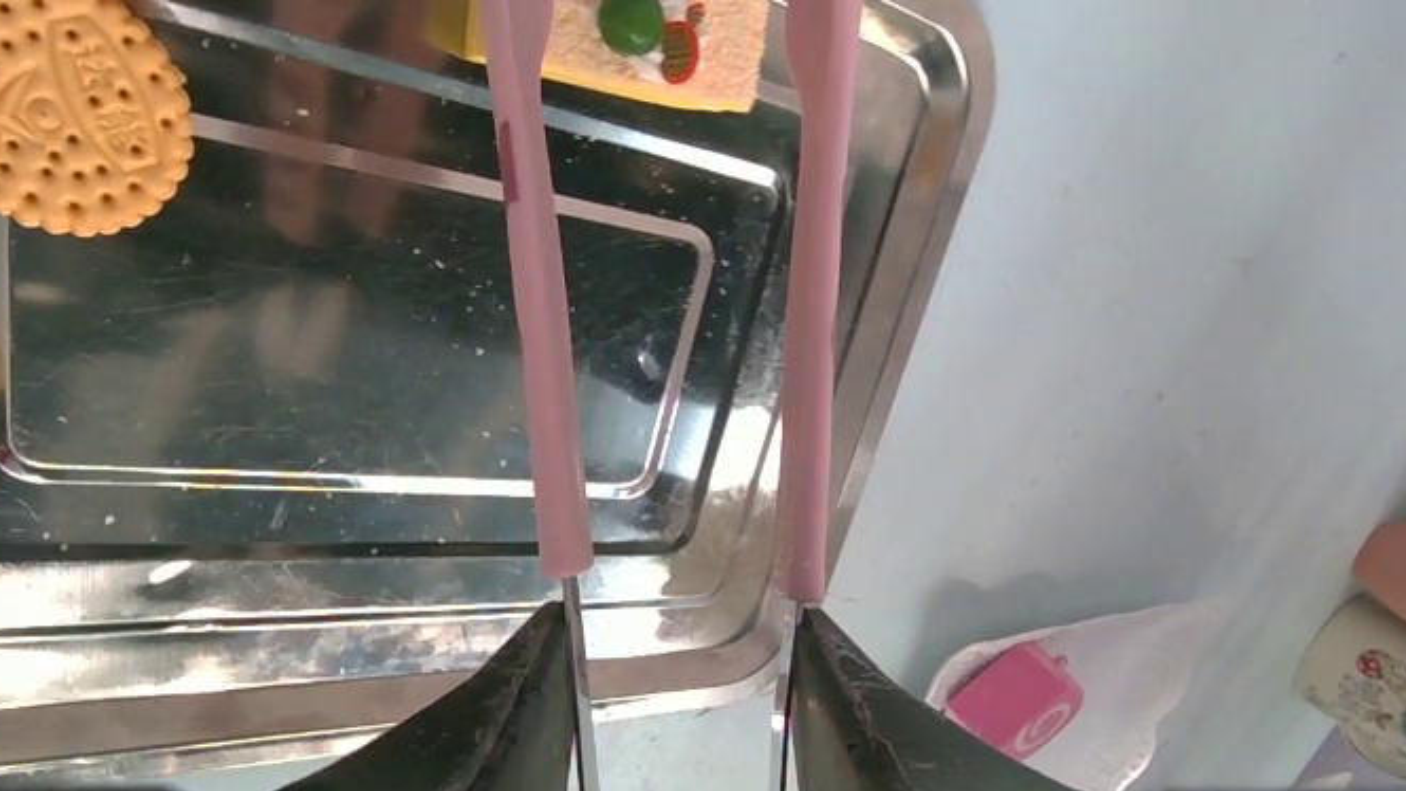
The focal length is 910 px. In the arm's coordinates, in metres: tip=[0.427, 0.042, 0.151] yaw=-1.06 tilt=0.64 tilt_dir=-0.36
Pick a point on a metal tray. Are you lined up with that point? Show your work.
Metal tray: at (218, 385)
Spot straight below the gripper: (445, 372)
Error right in the image ~ -0.057 m
Error up in the image ~ 0.005 m
Image right, in the arm's axes = (cos(yaw), sin(yaw)) = (cos(-1.06), sin(-1.06)) = (0.489, -0.872)
Image up, in the arm's axes = (-sin(yaw), cos(yaw)) = (0.872, 0.489)
Move = error right * image right + error up * image up = -0.057 * (0.489, -0.872) + 0.005 * (0.872, 0.489) = (-0.024, 0.052) m
New position = tip + move = (0.427, 0.042) + (-0.024, 0.052) = (0.403, 0.094) m
Length of the move = sqrt((-0.024)**2 + 0.052**2) = 0.057 m
Lined up (within 0.02 m)? 0.057 >= 0.02, so no
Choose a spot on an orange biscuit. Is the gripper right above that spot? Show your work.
Orange biscuit: at (45, 104)
Spot straight below the gripper: (445, 372)
Error right in the image ~ -0.074 m
Error up in the image ~ 0.072 m
Image right, in the arm's axes = (cos(yaw), sin(yaw)) = (cos(-1.06), sin(-1.06)) = (0.489, -0.872)
Image up, in the arm's axes = (-sin(yaw), cos(yaw)) = (0.872, 0.489)
Move = error right * image right + error up * image up = -0.074 * (0.489, -0.872) + 0.072 * (0.872, 0.489) = (0.027, 0.100) m
New position = tip + move = (0.427, 0.042) + (0.027, 0.100) = (0.454, 0.142) m
Length of the move = sqrt(0.027**2 + 0.100**2) = 0.104 m
Lined up (within 0.02 m)? 0.104 >= 0.02, so no
